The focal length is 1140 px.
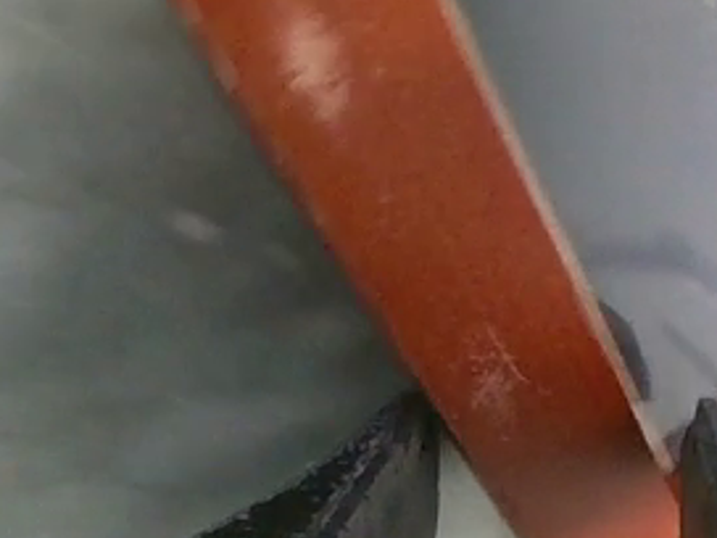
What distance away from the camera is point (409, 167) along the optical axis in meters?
0.128

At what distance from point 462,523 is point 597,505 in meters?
0.020

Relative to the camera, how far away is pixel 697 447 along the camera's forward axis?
11.7cm

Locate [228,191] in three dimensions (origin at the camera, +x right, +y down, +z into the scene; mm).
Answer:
(-13, -8, 129)

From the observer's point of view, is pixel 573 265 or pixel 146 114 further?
pixel 573 265

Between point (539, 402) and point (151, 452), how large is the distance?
4.9 cm

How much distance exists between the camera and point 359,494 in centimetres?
10.5

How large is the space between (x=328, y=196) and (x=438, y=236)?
0.015 meters

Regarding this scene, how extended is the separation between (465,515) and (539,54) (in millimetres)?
68

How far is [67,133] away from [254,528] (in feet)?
0.148

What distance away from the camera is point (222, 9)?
11.3 cm

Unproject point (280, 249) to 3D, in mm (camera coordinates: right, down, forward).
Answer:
(-8, -2, 134)

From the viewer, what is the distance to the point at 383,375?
148 mm

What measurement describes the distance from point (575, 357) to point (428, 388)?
0.021 m

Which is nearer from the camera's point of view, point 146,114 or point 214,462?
point 146,114

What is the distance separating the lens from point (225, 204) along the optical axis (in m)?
0.129

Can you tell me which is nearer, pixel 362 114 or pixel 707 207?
pixel 362 114

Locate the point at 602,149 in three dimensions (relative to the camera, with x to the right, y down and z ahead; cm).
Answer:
(3.1, -1.5, 14.4)

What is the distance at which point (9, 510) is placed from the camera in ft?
0.448

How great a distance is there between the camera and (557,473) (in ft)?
0.518

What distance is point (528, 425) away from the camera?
15.2 cm
